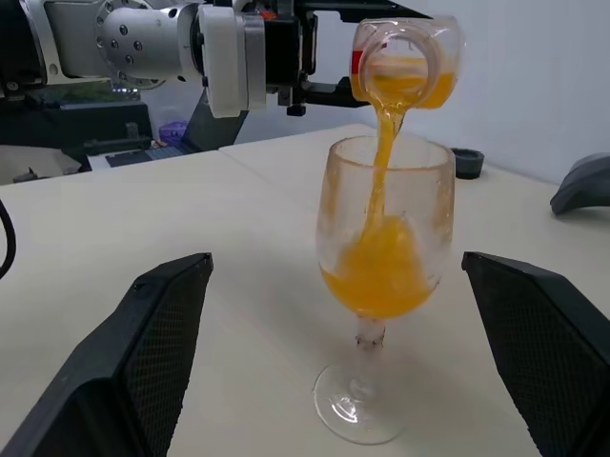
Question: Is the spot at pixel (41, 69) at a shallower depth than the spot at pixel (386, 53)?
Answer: no

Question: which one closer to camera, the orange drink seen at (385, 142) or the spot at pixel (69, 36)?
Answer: orange drink seen at (385, 142)

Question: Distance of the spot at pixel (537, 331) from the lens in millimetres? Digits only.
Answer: 72

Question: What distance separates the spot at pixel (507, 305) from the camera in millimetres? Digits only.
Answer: 83

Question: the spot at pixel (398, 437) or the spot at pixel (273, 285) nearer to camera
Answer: spot at pixel (398, 437)

